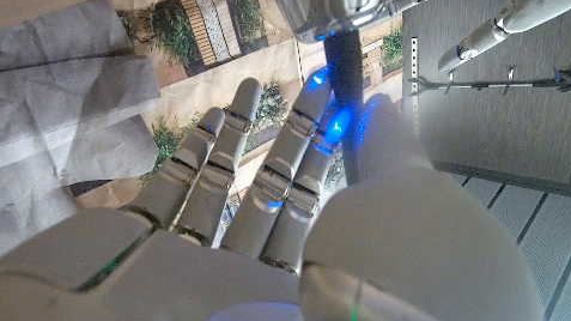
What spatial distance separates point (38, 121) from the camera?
37.7cm

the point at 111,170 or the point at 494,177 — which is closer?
the point at 111,170

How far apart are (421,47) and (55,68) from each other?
1.928 metres

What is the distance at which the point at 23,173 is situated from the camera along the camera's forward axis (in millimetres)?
370

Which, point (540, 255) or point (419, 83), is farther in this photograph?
point (419, 83)

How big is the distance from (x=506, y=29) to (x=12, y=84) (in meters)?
0.593

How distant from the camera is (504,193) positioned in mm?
1807

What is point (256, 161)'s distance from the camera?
0.627 metres

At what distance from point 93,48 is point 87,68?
31 millimetres

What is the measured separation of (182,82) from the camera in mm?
482

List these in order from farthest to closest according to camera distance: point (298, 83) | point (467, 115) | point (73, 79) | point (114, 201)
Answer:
point (467, 115) → point (298, 83) → point (114, 201) → point (73, 79)

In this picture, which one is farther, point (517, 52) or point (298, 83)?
point (517, 52)

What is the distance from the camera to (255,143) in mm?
619

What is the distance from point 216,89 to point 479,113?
5.895 feet

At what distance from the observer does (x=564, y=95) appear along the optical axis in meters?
1.517

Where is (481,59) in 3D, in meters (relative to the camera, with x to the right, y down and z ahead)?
(1.058, -0.500, 1.657)

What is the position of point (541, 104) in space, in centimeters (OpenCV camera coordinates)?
(130.6, -25.4, 158.4)

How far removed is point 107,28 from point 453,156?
214.9cm

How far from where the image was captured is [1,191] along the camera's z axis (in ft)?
1.152

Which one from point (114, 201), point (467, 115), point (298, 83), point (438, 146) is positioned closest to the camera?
point (114, 201)

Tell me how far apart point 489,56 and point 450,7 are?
1.050 ft

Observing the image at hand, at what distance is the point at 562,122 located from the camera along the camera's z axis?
1.568 metres

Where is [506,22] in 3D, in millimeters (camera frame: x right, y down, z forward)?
(195, -112, 276)
